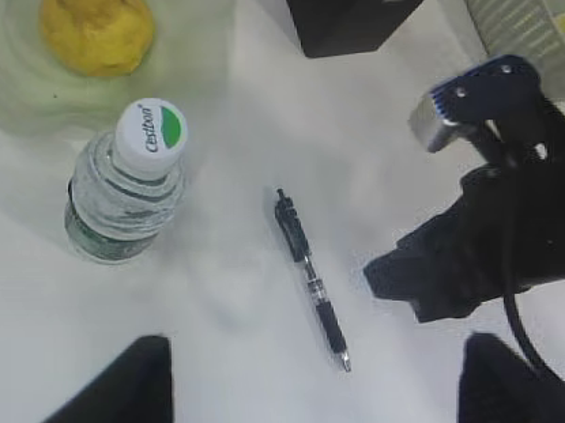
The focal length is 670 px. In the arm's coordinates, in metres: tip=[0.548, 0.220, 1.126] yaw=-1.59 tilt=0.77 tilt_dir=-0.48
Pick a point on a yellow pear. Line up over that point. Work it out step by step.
Yellow pear: at (94, 21)
Where the gripper would land: (95, 404)
Offset right in the picture ~ -0.031 m
Offset up in the picture ~ 0.237 m
Picture right, in the arm's axes = (cos(yaw), sin(yaw)) = (cos(-1.59), sin(-1.59)) = (-0.019, -1.000)
Picture up, in the arm's axes = (-sin(yaw), cos(yaw)) = (1.000, -0.019)
Move = offset right * picture right + offset up * picture up = -0.031 * (-0.019, -1.000) + 0.237 * (1.000, -0.019) = (0.238, 0.026) m
Target = tip + move = (0.548, 0.220) + (0.238, 0.026) = (0.786, 0.246) m
Distance to move = sqrt(0.238**2 + 0.026**2) = 0.239 m
Lined up to begin with (within 0.02 m)? 0.239 >= 0.02, so no
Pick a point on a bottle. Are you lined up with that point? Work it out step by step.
Bottle: at (128, 180)
Where the gripper would land: (95, 404)
Offset right in the picture ~ -0.011 m, ignoring height (the point only appears right of the landing spot because of the viewpoint)
Offset up in the picture ~ 0.104 m
Picture right, in the arm's axes = (cos(yaw), sin(yaw)) = (cos(-1.59), sin(-1.59)) = (-0.019, -1.000)
Picture up, in the arm's axes = (-sin(yaw), cos(yaw)) = (1.000, -0.019)
Move = offset right * picture right + offset up * picture up = -0.011 * (-0.019, -1.000) + 0.104 * (1.000, -0.019) = (0.104, 0.009) m
Target = tip + move = (0.548, 0.220) + (0.104, 0.009) = (0.652, 0.229) m
Distance to move = sqrt(0.104**2 + 0.009**2) = 0.104 m
Lined up (within 0.02 m)? 0.104 >= 0.02, so no
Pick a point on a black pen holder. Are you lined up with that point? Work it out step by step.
Black pen holder: at (342, 17)
Where the gripper would land: (95, 404)
Offset right in the picture ~ 0.146 m
Offset up in the picture ~ 0.285 m
Picture right, in the arm's axes = (cos(yaw), sin(yaw)) = (cos(-1.59), sin(-1.59)) = (-0.019, -1.000)
Picture up, in the arm's axes = (-sin(yaw), cos(yaw)) = (1.000, -0.019)
Move = offset right * picture right + offset up * picture up = 0.146 * (-0.019, -1.000) + 0.285 * (1.000, -0.019) = (0.282, -0.151) m
Target = tip + move = (0.548, 0.220) + (0.282, -0.151) = (0.830, 0.069) m
Distance to move = sqrt(0.282**2 + (-0.151)**2) = 0.320 m
Lined up (within 0.02 m)? 0.320 >= 0.02, so no
